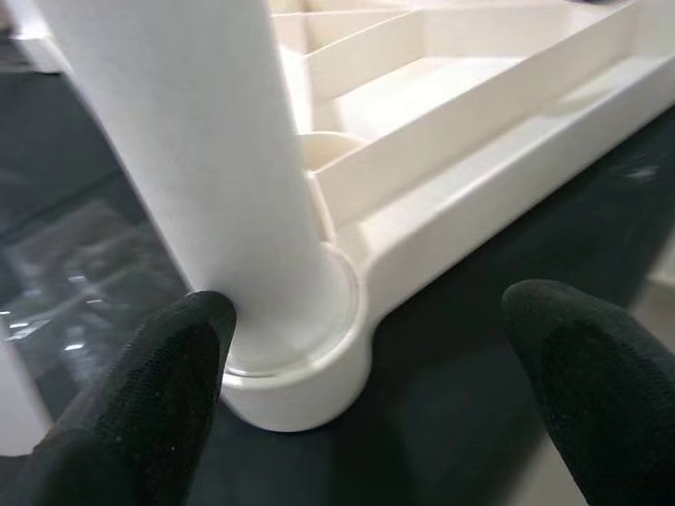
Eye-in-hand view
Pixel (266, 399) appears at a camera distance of 0.120 m.
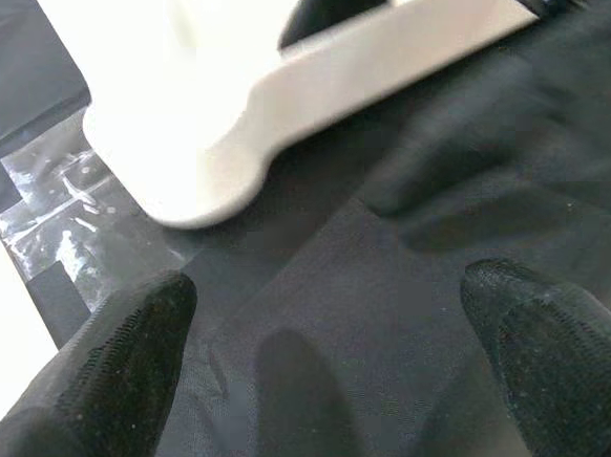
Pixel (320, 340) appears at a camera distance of 0.149 m.
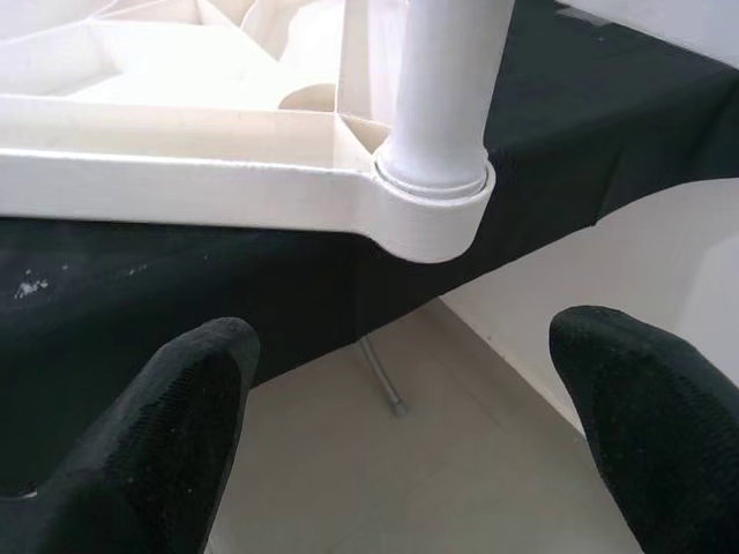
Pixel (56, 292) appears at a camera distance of 0.204 m.
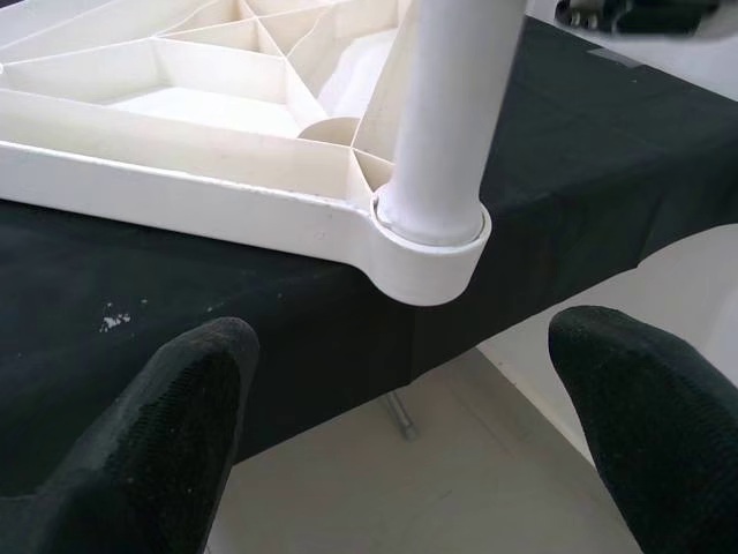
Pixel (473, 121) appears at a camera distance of 0.192 m.
